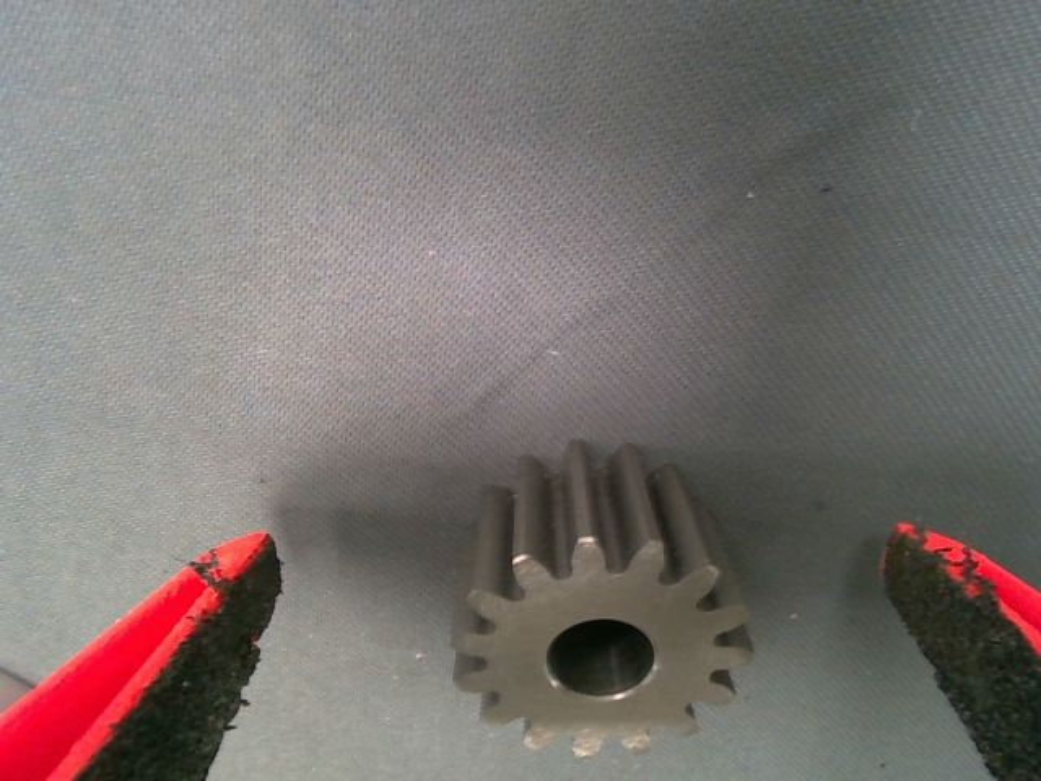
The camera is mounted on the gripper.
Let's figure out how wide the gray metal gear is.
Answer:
0.038 meters
